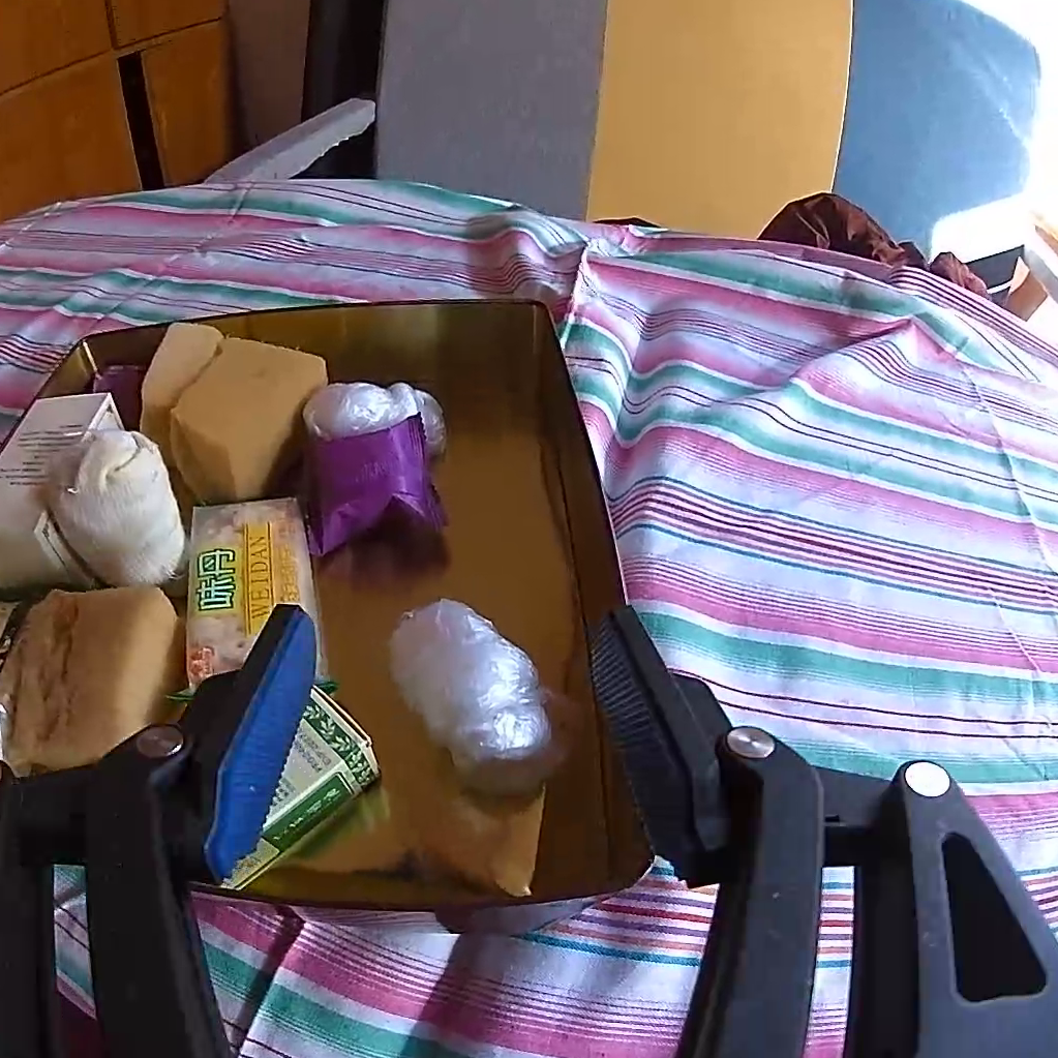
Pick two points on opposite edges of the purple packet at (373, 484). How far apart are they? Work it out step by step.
Actual size ≈ 5.4 cm
Edges: (308, 499), (428, 472)
Size in pixels = √((428 - 308)² + (499 - 472)²) = 123 px
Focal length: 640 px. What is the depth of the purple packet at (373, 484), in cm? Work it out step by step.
Depth = focal length × actual size / size in pixels = 640 × 5.4 / 123 = 28.1 cm
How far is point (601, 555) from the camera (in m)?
0.223
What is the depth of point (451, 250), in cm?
48.5
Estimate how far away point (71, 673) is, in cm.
18.7
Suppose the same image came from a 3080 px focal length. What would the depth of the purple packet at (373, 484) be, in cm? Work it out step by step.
Depth = focal length × actual size / size in pixels = 3080 × 5.4 / 123 = 135.2 cm
